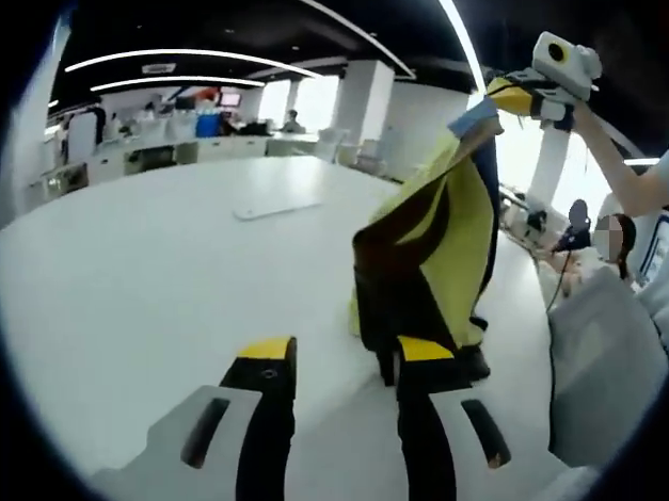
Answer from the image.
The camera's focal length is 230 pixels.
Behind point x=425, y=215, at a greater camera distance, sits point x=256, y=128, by two hundred sixteen centimetres.
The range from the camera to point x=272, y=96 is five hundred sixty-eight centimetres.
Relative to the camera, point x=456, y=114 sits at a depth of three hundred fifty-one centimetres.
